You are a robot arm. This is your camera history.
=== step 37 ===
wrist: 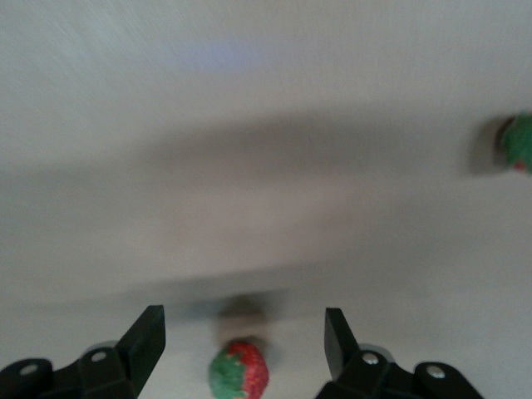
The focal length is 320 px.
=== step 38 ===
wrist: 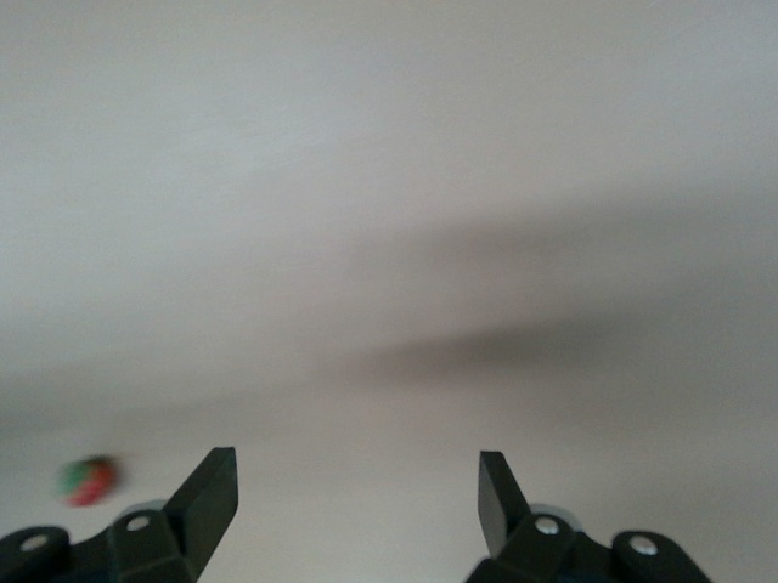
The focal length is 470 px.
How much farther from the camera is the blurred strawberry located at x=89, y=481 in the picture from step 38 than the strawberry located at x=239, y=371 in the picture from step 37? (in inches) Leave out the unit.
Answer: 7.3
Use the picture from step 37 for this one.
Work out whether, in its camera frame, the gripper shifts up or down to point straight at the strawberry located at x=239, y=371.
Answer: down
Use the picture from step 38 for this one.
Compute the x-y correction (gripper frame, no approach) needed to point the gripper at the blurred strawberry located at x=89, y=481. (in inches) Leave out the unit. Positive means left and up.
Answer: (+8.5, -4.1)
